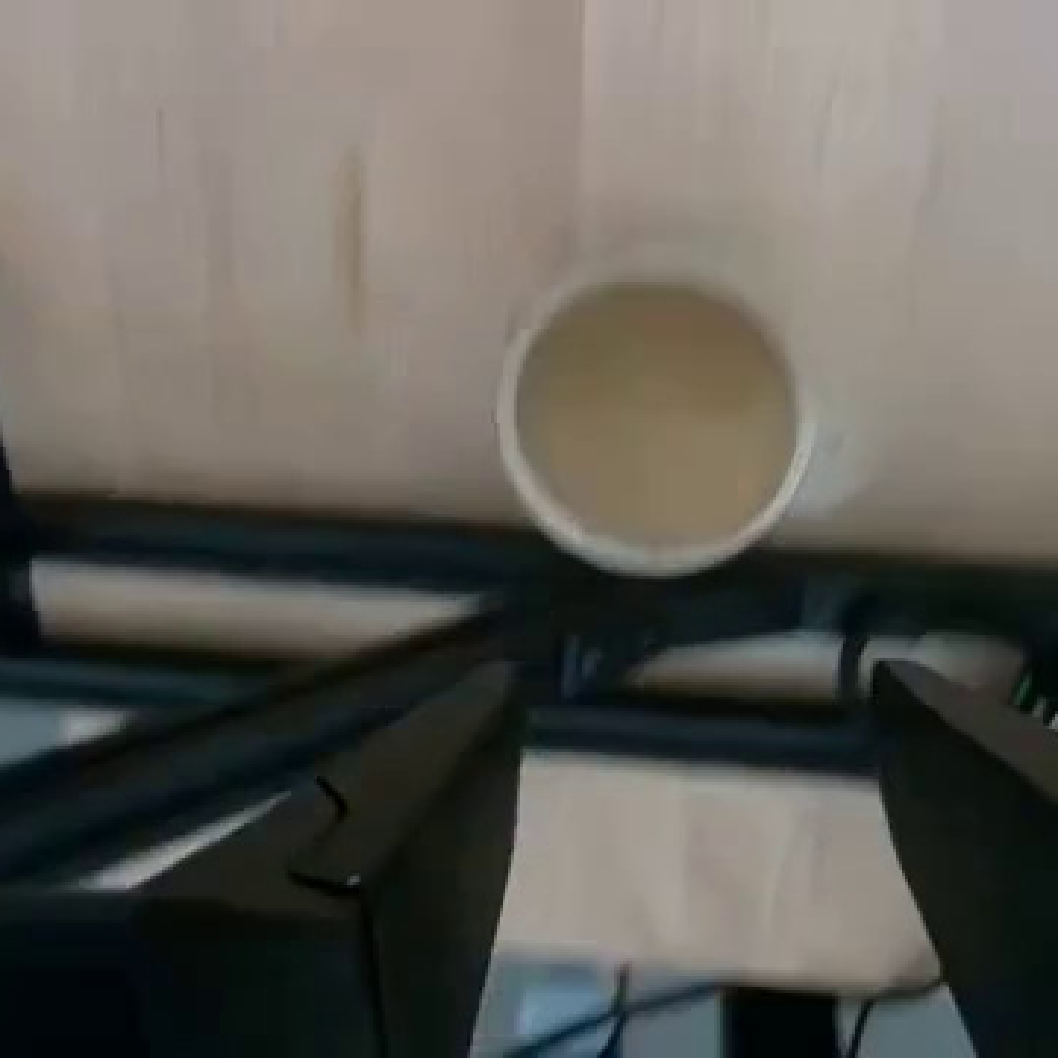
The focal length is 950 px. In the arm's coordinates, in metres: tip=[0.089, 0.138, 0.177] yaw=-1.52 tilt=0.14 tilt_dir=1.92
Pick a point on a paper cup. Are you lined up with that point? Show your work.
Paper cup: at (653, 418)
Where the gripper would land: (712, 480)
Offset right in the image: about -0.010 m
Offset up in the image: about 0.012 m
Image right, in the arm's axes = (cos(yaw), sin(yaw)) = (cos(-1.52), sin(-1.52)) = (0.051, -0.999)
Image up, in the arm's axes = (-sin(yaw), cos(yaw)) = (0.999, 0.051)
Move = offset right * image right + offset up * image up = -0.010 * (0.051, -0.999) + 0.012 * (0.999, 0.051) = (0.011, 0.011) m
Goal = tip + move = (0.089, 0.138) + (0.011, 0.011) = (0.100, 0.149) m
Length of the move = sqrt(0.011^2 + 0.011^2) = 0.016 m
Lined up (within 0.02 m)? 0.016 < 0.02, so yes
